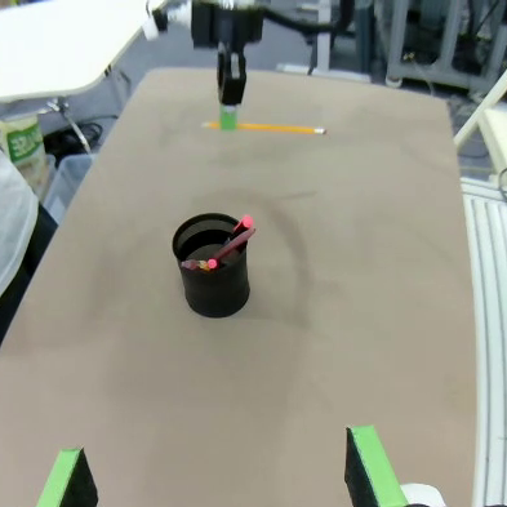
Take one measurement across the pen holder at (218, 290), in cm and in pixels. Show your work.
True size ≈ 12.4 cm
Opposite edges: (201, 216), (228, 315)
Size in pixels = √((228 - 201)² + (315 - 216)²) = 103 px
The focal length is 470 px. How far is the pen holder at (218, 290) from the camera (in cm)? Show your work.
Depth = focal length · true size / size in pixels = 470 · 12.4 / 103 = 56.6 cm
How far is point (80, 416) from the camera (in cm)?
52.9
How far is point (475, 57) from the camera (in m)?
2.004
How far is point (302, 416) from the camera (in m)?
0.504
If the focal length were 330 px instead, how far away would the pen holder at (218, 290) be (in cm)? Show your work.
Depth = focal length · true size / size in pixels = 330 · 12.4 / 103 = 39.7 cm
